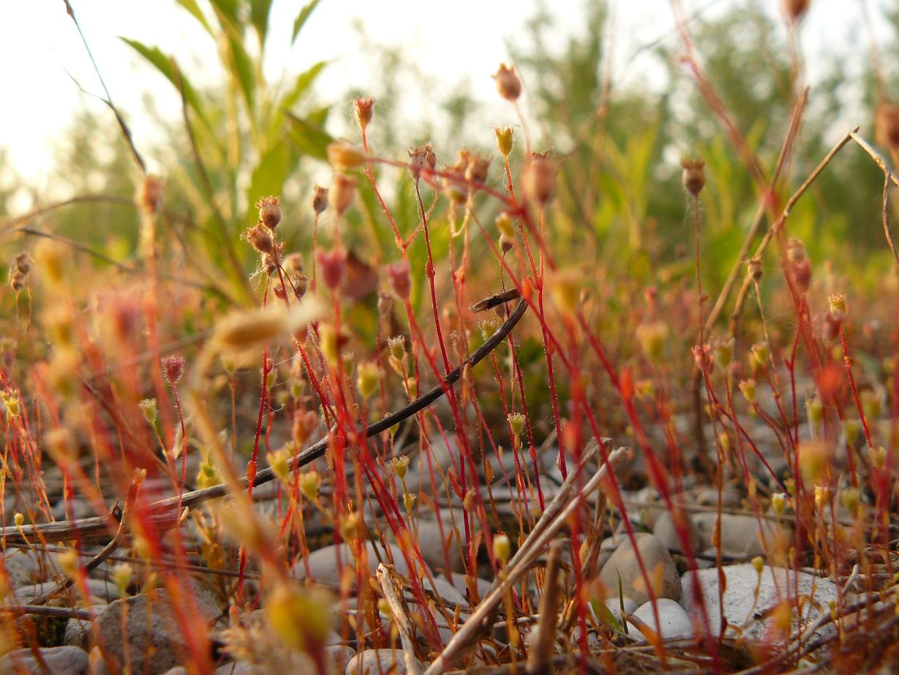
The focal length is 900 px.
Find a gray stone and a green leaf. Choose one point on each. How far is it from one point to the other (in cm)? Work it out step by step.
Gray stone: at (746, 601), depth ≈ 21.7 cm
Green leaf: at (171, 75), depth ≈ 38.9 cm
Offset across the image ≈ 26.0 cm
Depth offset = 38.9 - 21.7 = 17.2 cm
Total distance = √(offset across the image² + depth offset²) = √(26.0² + 17.2²) = 31.2 cm
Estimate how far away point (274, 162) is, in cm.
40.3
